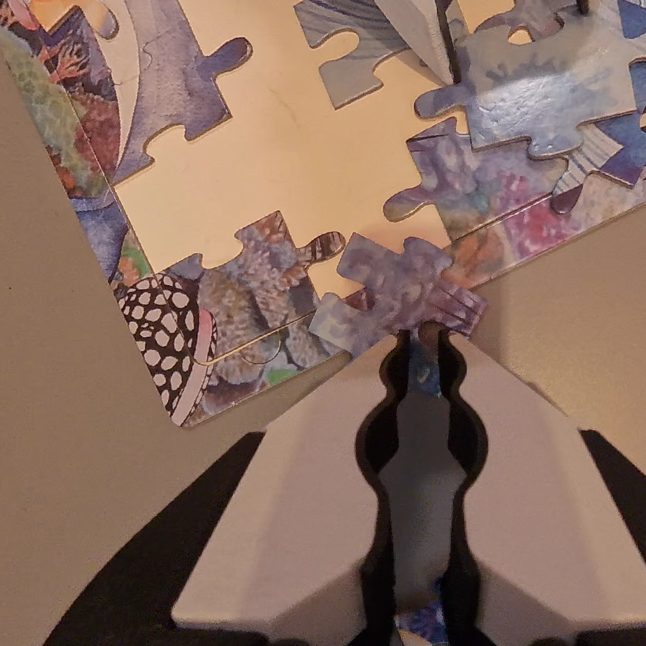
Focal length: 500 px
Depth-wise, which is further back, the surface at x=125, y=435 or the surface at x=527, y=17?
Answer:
the surface at x=125, y=435
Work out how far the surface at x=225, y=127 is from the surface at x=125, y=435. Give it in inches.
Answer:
4.2 inches
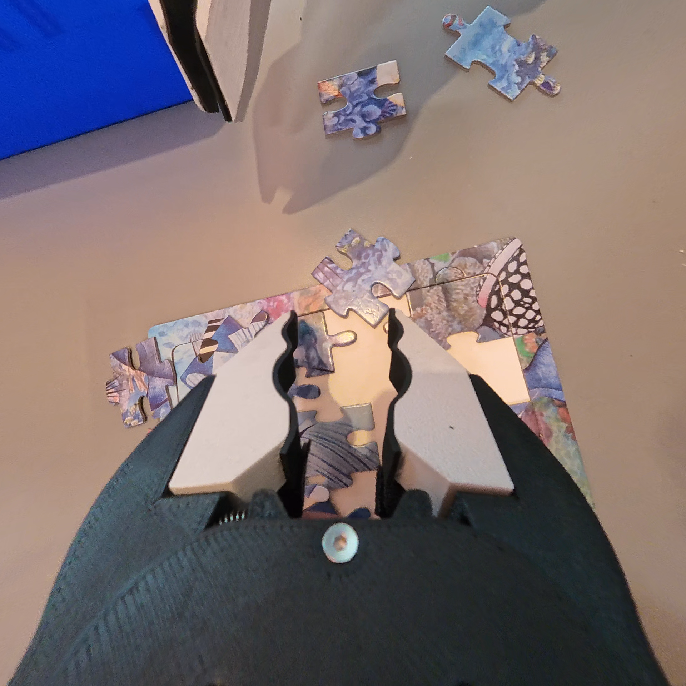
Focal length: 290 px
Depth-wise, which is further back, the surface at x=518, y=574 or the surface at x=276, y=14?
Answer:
the surface at x=276, y=14
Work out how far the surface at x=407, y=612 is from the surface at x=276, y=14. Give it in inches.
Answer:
11.1 inches
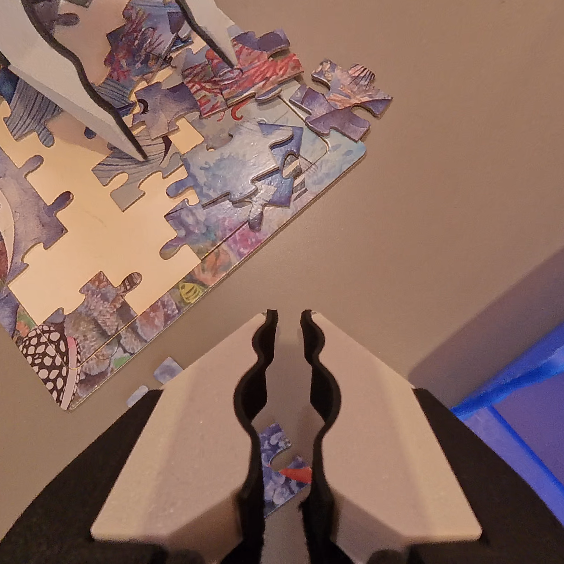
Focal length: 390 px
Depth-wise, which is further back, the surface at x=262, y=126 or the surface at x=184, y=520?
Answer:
the surface at x=262, y=126
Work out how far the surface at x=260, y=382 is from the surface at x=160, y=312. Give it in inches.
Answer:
5.0 inches
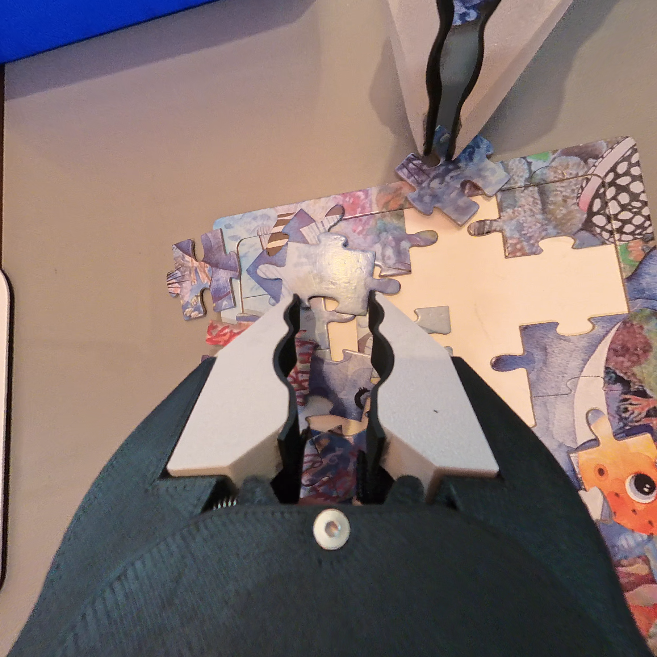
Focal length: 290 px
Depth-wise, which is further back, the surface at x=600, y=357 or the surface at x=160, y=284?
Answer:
the surface at x=160, y=284
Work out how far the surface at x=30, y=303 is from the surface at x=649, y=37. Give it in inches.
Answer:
14.7 inches
